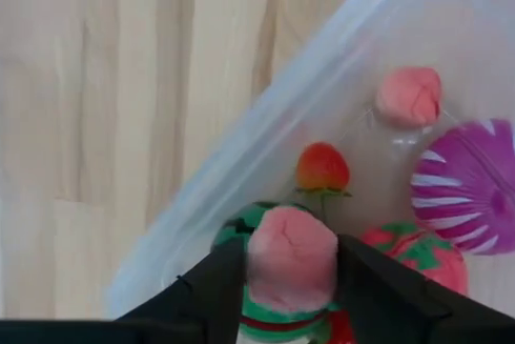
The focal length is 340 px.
open gripper how much for the strawberry at (324, 169) in inches?
Around 0.9 inches, I'd say.

How far back from the lens is the strawberry at (324, 169) in inches?
About 5.7 inches.

Guess how far the pink berry at (410, 96) is from the lens. Give it in inches.
Looks like 5.6 inches.

